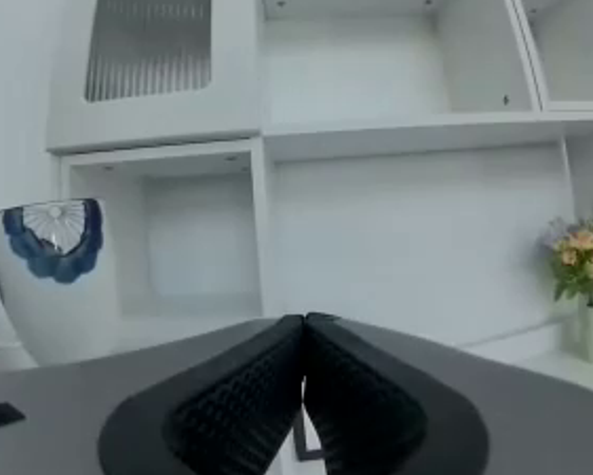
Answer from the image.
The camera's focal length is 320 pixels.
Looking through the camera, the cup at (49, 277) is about 6 inches away.
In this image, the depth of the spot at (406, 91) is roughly 23 inches.
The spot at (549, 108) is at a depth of 14 inches.
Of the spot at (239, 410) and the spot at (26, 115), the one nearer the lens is the spot at (239, 410).
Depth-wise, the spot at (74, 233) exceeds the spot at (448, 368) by 3 inches.
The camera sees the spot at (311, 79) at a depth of 23 inches.
